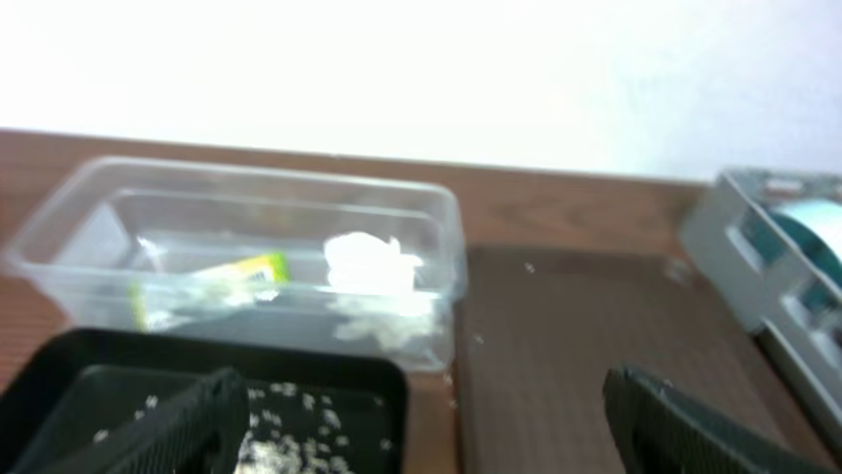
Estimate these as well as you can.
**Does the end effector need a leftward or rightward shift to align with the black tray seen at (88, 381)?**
Left.

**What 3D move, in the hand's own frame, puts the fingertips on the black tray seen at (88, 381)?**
Left 262 mm, down 174 mm, forward 176 mm.

